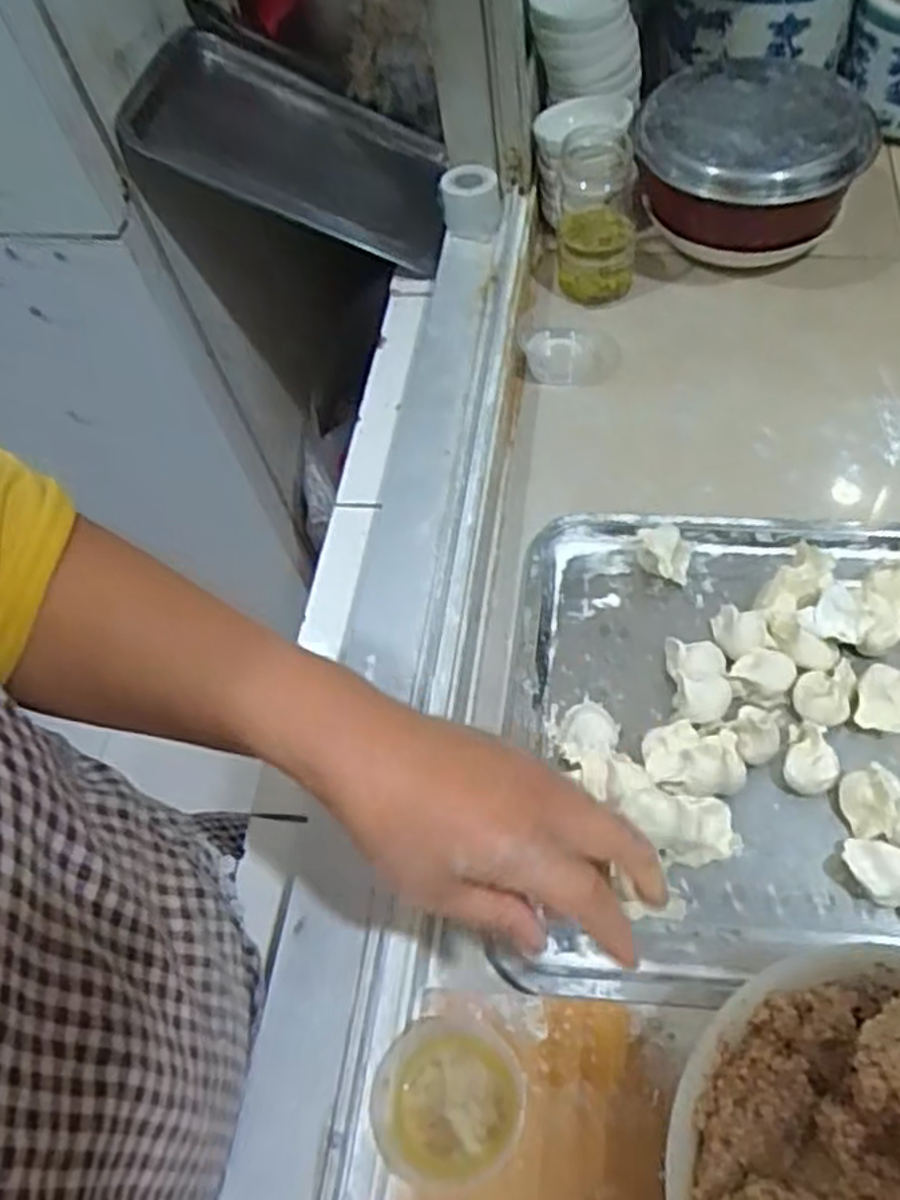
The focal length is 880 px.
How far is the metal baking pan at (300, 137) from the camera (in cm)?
82.0
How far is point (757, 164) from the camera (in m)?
0.723
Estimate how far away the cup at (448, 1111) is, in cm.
43.1
